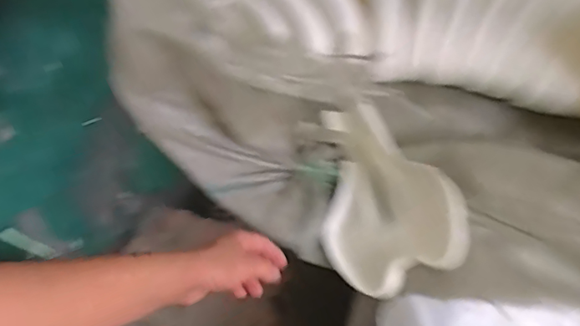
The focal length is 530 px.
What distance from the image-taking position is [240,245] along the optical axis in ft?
1.776

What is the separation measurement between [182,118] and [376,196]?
238mm

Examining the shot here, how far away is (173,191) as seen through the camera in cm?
134.1

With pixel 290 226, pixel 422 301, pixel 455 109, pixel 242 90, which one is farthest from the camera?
pixel 455 109

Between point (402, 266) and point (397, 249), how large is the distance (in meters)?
0.018

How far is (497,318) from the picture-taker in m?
0.536

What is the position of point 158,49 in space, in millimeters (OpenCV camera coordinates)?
(-120, -103, 482)

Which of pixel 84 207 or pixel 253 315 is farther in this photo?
pixel 84 207

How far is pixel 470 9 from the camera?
57.9 cm

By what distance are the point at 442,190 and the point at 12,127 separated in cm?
128.3

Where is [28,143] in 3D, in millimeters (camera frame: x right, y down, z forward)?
(-707, -53, 1434)

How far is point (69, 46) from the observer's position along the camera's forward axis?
1.480 meters

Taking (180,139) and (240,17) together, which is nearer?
(240,17)

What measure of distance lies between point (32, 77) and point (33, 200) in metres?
0.351

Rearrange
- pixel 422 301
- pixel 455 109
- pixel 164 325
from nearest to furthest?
1. pixel 422 301
2. pixel 455 109
3. pixel 164 325

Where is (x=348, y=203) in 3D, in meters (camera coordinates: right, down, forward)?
(0.070, 0.048, 0.625)

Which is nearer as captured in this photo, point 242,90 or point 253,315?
point 242,90

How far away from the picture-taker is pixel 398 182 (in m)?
0.586

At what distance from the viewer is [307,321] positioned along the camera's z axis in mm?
1196

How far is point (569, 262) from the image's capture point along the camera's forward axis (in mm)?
548

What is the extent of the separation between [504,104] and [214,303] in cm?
76.9

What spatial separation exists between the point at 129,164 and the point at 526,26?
107.7 cm

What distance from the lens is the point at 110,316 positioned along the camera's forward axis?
0.436 m
